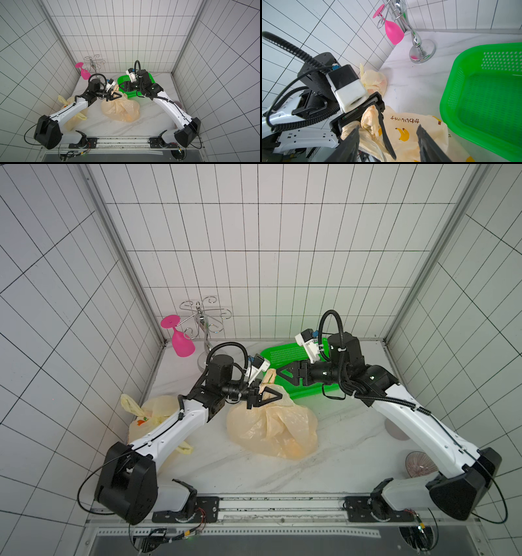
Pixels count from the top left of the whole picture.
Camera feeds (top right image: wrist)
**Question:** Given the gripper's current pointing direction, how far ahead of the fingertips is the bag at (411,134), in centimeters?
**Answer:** 7.1 cm from the fingertips.

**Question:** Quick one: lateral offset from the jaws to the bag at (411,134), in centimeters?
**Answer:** It's 5.0 cm right.

